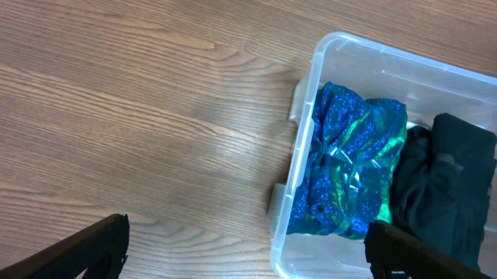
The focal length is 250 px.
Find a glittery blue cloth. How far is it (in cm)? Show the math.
Pixel: (359, 134)
Opposite edges: (337, 233), (364, 100)
Apparent size = sqrt((364 - 337)^2 + (233 - 100)^2) = 136 px
Actual size: about 18.8 cm
Distance from the camera = focal length * actual size / apparent size = 250 * 18.8 / 136 = 34.6 cm
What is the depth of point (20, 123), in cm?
36.1
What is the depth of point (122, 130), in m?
0.376
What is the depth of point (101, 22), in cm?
38.0
